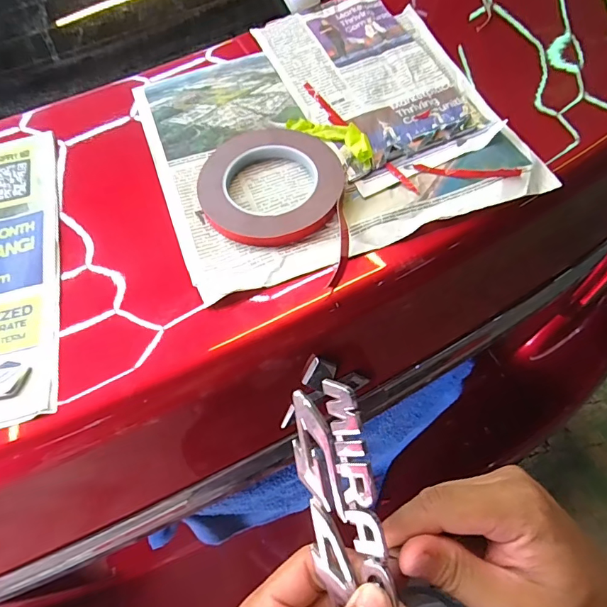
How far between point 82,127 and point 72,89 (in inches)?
3.14

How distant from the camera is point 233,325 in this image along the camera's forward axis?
13.10 inches

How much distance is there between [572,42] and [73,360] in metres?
1.382

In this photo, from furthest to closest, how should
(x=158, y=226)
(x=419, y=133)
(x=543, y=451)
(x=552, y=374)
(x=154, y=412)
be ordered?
(x=543, y=451) → (x=552, y=374) → (x=419, y=133) → (x=158, y=226) → (x=154, y=412)

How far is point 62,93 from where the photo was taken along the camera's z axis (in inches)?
18.87

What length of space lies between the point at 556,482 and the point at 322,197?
1.317m

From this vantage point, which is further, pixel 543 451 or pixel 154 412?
pixel 543 451

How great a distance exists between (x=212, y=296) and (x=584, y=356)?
0.713 m

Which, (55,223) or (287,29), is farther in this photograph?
(287,29)

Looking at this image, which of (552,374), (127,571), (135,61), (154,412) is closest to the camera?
(154,412)

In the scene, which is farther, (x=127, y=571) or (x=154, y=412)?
(x=127, y=571)

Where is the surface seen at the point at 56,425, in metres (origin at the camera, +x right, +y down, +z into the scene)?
(-0.169, 0.083, 0.306)

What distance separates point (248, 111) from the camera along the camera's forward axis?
1.462 ft

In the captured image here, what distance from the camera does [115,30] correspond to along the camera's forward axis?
489mm

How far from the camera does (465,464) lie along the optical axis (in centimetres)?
73.4

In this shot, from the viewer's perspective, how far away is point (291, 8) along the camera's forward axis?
521 mm

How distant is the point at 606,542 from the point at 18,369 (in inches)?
58.30

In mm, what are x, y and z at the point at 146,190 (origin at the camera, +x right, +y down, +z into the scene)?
(-140, -101, 399)

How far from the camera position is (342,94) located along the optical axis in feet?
1.482

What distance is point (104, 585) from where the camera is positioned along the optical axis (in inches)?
23.89

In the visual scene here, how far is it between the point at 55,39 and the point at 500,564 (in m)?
0.610

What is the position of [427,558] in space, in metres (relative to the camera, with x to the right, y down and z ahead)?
(0.060, 0.123, 0.215)

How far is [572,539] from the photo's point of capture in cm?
22.4
